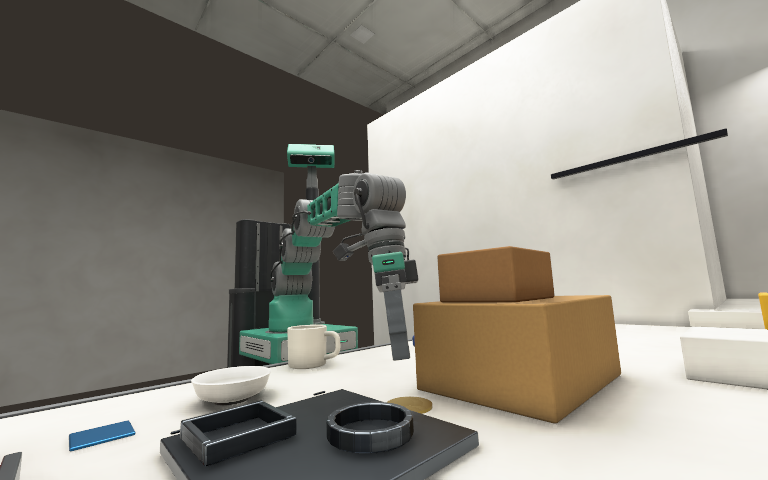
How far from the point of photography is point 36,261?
3585mm

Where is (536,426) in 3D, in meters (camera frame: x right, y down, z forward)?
(0.178, 0.217, 0.395)

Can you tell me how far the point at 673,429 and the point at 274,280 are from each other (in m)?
0.989

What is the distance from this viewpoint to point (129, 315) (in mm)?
4056

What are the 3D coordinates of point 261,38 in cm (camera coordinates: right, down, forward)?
(-96.1, -158.1, 266.1)

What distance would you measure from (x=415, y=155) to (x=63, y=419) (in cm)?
197.7

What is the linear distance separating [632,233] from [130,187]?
200.37 inches

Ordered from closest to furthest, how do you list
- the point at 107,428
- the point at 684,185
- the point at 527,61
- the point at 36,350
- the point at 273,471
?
1. the point at 273,471
2. the point at 107,428
3. the point at 684,185
4. the point at 527,61
5. the point at 36,350

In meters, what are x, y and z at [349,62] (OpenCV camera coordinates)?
(-0.303, -1.558, 2.977)

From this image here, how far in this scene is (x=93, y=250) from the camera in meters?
3.910

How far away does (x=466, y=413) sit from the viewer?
44.4 cm

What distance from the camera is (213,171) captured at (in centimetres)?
493.4

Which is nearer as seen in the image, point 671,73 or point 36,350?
point 671,73

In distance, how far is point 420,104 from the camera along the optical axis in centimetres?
216.7

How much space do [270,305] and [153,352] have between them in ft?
13.505

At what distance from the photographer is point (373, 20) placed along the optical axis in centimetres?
252.4

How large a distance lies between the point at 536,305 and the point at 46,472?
54.7 centimetres

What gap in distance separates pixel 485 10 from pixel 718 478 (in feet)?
9.568

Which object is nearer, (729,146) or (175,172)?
(729,146)

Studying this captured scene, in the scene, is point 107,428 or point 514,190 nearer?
point 107,428

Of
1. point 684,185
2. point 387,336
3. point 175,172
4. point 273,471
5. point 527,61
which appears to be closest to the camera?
point 273,471

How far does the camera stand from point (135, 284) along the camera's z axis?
4.135m

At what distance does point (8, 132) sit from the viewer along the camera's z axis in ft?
11.710
